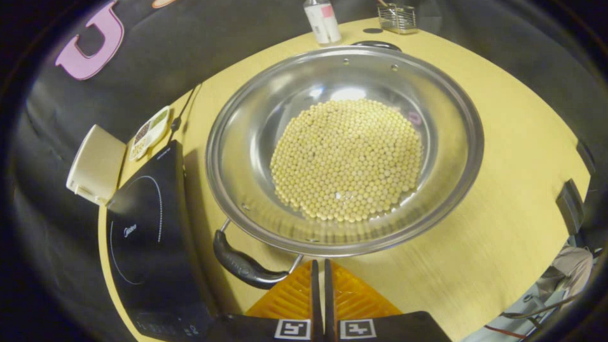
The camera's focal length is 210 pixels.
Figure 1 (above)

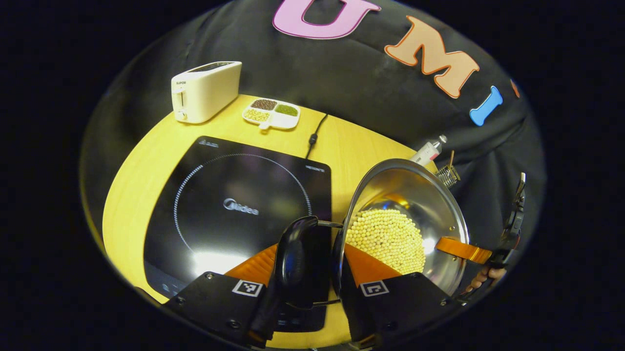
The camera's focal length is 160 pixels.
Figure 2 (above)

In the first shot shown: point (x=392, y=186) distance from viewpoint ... 19 cm
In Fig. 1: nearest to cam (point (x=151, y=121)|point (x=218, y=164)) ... Point (x=218, y=164)
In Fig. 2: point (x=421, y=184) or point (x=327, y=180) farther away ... Point (x=327, y=180)
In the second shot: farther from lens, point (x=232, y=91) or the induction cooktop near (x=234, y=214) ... Point (x=232, y=91)
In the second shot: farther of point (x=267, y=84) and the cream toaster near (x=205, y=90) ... Point (x=267, y=84)
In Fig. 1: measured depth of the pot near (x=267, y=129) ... 26 cm
